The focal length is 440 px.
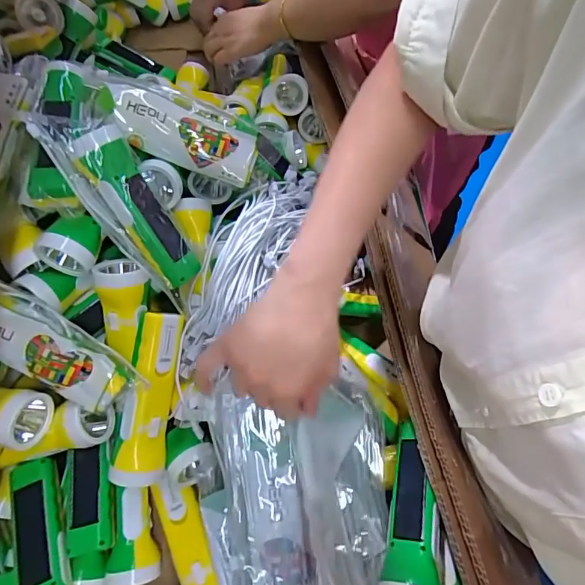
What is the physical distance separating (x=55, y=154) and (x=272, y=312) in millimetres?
244

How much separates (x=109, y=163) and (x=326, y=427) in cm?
32.4

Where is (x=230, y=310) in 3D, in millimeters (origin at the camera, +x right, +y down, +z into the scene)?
(-62, 17, 446)

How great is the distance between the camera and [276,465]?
0.433 metres

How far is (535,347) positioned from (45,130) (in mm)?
410

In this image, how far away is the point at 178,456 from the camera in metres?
0.468

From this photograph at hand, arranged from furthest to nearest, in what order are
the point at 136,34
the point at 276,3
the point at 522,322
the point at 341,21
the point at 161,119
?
the point at 136,34
the point at 276,3
the point at 341,21
the point at 161,119
the point at 522,322

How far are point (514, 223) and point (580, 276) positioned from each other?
0.043m

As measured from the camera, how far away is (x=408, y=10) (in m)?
0.298

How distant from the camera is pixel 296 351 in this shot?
32.6cm

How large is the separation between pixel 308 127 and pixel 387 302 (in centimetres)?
31.0

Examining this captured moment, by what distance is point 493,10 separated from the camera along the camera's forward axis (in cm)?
24.1

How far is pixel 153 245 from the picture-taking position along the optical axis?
44.1cm

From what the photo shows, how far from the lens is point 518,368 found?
23.7 centimetres

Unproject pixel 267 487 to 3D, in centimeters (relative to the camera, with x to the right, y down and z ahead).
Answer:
(-2.4, 18.5, 42.9)

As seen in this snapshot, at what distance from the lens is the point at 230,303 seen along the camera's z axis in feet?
1.463

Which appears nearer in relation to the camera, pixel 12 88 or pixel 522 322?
pixel 522 322

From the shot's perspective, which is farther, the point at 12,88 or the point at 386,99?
the point at 12,88

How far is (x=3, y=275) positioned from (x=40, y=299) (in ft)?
0.160

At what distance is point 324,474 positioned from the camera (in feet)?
1.388

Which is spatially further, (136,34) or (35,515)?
(136,34)

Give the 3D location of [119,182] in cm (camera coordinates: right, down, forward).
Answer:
(-16.2, -10.4, 41.6)

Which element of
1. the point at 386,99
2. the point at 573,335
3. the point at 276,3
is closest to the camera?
the point at 573,335
